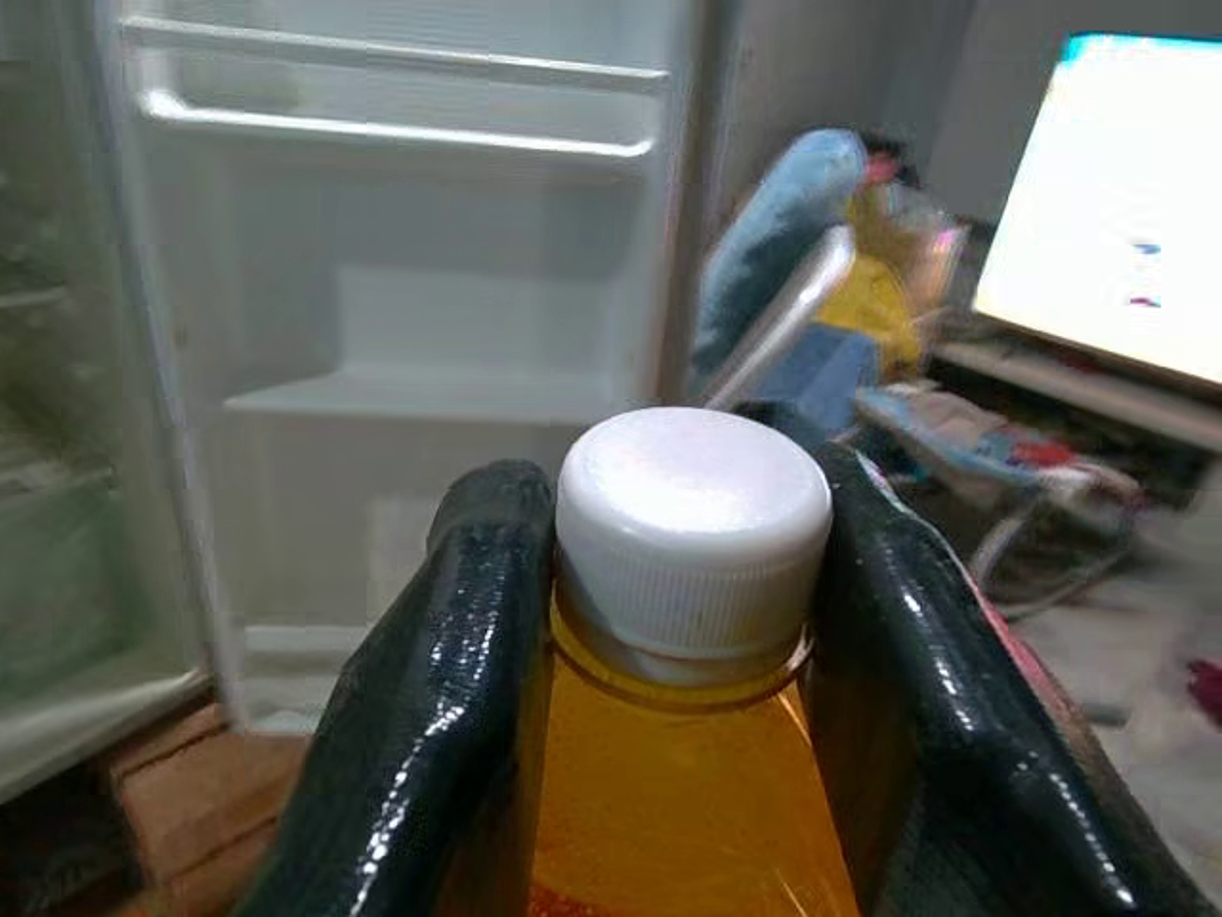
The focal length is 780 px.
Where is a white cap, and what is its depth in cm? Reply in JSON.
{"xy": [694, 516], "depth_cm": 7.2}
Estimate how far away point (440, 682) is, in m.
0.057
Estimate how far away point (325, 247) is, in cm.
57.5
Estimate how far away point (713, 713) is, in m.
0.077
